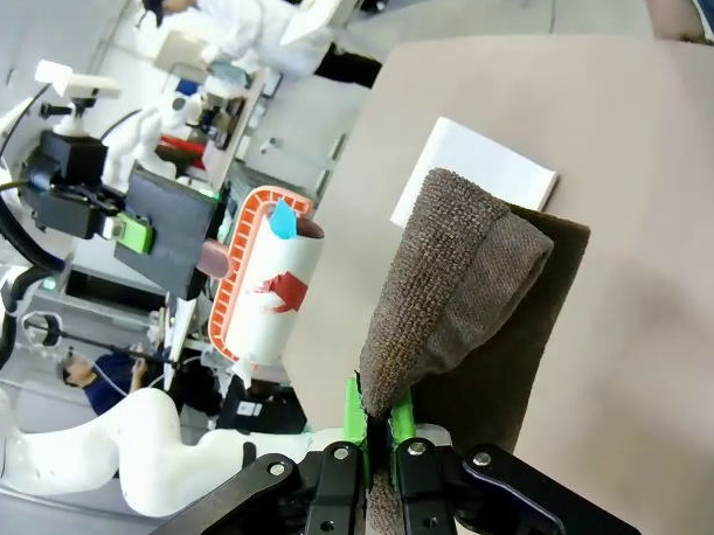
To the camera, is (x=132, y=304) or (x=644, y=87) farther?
(x=132, y=304)

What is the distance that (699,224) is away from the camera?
22.6 centimetres

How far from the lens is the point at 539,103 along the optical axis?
1.259ft

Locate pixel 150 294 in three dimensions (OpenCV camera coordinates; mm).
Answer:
(-2730, 353, 5204)

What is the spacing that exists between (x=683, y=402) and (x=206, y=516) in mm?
275

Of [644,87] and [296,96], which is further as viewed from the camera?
[296,96]

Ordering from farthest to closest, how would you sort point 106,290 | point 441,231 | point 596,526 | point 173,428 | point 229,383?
point 106,290 → point 229,383 → point 173,428 → point 441,231 → point 596,526

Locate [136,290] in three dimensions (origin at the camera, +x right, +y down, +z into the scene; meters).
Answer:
(-2.903, 0.290, 5.121)

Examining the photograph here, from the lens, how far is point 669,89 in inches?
10.21

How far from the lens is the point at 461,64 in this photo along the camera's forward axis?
0.516 metres

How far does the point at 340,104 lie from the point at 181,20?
8.998 ft

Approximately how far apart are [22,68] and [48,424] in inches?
117.77

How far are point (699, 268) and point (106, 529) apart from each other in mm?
4133

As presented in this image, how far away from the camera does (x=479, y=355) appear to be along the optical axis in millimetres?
145

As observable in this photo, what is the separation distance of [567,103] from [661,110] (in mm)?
104

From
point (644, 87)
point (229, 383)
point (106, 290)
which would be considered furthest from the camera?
point (106, 290)

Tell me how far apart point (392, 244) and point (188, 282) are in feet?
0.951

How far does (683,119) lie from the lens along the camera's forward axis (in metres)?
0.247

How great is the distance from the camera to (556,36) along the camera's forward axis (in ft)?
1.246

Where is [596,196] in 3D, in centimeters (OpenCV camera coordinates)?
(19.5, -5.8, 30.8)

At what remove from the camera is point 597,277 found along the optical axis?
0.292m

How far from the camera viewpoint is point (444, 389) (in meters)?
0.144
